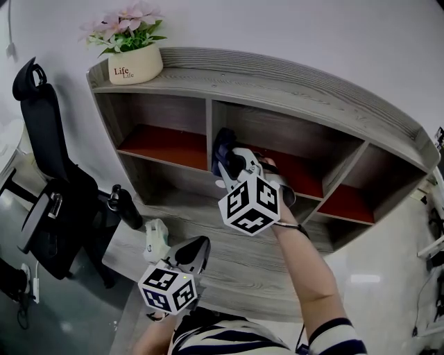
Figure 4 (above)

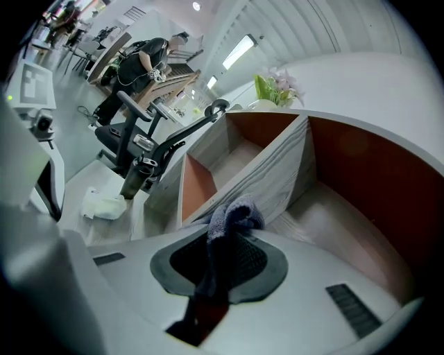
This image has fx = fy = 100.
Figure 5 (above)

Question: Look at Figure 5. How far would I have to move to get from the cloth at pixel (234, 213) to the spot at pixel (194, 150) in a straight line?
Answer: roughly 330 millimetres

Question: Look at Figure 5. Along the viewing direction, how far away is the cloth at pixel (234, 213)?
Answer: roughly 95 millimetres

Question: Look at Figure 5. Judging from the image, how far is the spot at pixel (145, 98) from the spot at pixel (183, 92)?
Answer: roughly 1790 millimetres

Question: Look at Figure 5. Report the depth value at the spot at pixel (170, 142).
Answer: roughly 612 millimetres

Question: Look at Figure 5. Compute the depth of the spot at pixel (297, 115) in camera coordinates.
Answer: roughly 101 millimetres

